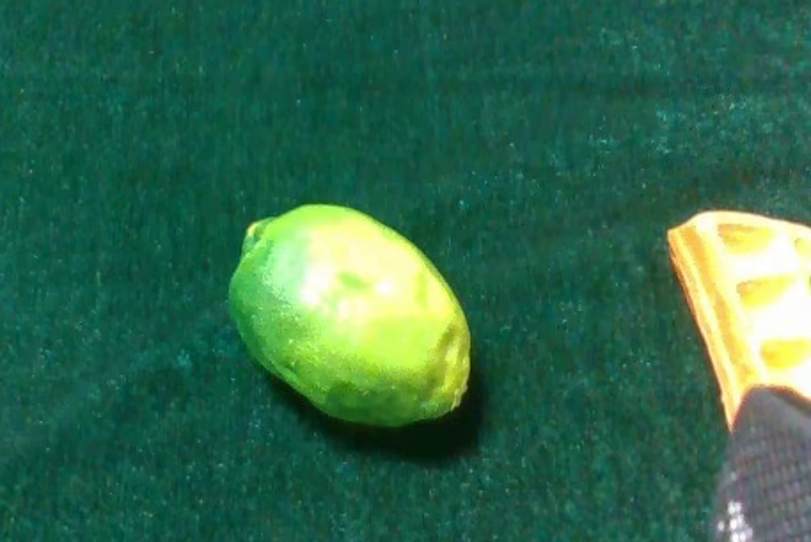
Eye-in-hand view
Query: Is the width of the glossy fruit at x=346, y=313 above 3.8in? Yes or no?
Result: No
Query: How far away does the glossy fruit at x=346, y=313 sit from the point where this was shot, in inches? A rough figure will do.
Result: 13in
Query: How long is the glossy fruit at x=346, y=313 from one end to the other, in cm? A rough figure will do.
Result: 9cm
